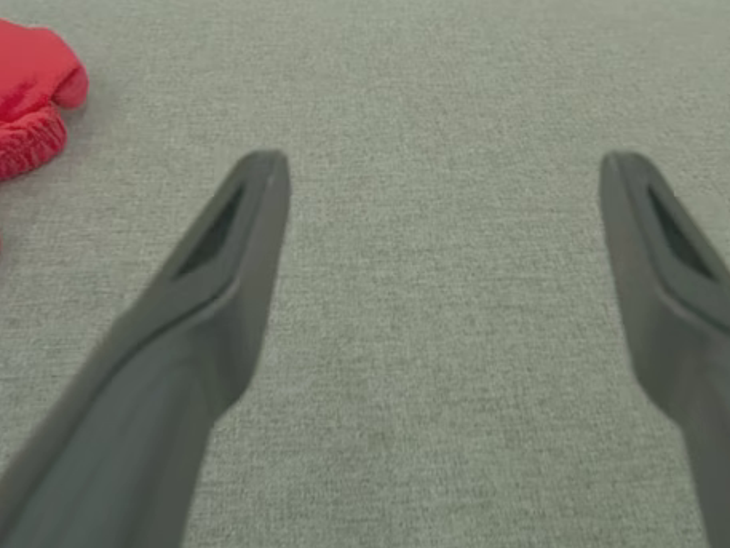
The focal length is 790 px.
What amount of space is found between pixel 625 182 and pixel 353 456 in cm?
15.9

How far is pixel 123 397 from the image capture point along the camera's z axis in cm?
7.3

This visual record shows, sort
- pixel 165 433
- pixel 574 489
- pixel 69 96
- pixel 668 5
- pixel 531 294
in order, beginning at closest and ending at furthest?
1. pixel 165 433
2. pixel 574 489
3. pixel 531 294
4. pixel 69 96
5. pixel 668 5

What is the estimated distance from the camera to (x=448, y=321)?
26.5 centimetres

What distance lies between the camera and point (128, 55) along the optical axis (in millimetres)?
373

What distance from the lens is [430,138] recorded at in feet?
1.07

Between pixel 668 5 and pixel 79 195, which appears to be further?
pixel 668 5

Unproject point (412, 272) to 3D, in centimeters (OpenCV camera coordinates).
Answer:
(1.7, -0.1, 27.8)

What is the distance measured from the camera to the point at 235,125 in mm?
330

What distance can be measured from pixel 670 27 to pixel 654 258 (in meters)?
0.39

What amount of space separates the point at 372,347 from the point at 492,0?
263 millimetres

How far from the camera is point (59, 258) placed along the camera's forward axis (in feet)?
0.91

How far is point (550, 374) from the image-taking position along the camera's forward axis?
0.832ft

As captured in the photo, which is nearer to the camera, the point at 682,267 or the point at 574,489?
the point at 682,267

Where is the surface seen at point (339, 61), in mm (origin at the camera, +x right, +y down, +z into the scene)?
(-13, -104, 373)

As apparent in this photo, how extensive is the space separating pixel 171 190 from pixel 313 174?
0.178 ft

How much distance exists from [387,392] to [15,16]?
0.30m

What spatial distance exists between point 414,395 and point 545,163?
0.406 ft

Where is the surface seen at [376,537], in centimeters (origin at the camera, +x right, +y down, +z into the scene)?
(0.4, 7.0, 22.4)

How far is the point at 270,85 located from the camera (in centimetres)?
35.3

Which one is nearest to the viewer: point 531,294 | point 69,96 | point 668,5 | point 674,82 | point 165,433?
point 165,433

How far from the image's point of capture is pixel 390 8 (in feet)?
1.37
